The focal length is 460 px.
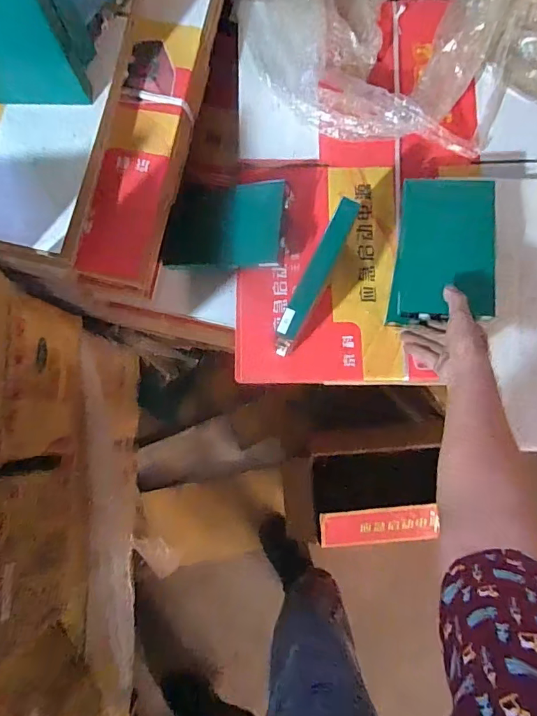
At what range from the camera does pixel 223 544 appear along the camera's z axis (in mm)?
1305

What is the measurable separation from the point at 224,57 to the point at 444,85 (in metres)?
0.403

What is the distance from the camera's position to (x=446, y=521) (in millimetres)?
443

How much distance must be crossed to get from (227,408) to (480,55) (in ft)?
3.241

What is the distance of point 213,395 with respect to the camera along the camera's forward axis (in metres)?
1.334

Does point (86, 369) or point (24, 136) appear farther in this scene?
point (86, 369)

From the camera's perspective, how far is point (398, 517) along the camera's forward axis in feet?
3.302

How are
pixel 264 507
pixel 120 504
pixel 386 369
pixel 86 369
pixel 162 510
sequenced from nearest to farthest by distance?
pixel 386 369, pixel 86 369, pixel 120 504, pixel 264 507, pixel 162 510

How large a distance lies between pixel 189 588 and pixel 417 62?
1348mm

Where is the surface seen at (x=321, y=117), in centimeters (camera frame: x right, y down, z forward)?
(8.8, -39.8, 75.6)

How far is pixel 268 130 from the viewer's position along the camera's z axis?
77.4cm

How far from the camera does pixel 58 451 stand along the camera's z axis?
0.712 meters

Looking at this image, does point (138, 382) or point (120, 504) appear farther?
point (138, 382)

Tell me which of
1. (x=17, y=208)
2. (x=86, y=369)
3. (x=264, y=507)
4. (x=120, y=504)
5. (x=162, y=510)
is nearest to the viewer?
(x=17, y=208)

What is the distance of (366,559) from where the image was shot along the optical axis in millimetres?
1211

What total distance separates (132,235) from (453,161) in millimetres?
548

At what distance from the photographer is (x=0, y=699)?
73.0cm

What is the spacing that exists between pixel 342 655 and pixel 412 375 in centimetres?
42.6

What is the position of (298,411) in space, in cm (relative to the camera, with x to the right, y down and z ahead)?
(8.4, 15.2, 129.2)

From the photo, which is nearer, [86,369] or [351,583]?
[86,369]

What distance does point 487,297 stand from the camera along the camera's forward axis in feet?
2.189

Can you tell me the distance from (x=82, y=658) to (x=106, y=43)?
41.98 inches

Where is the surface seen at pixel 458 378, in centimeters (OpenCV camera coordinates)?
(23.2, 2.4, 55.6)
